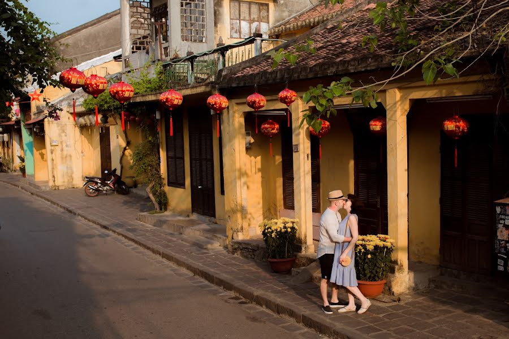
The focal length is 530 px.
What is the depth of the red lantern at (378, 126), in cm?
903.1
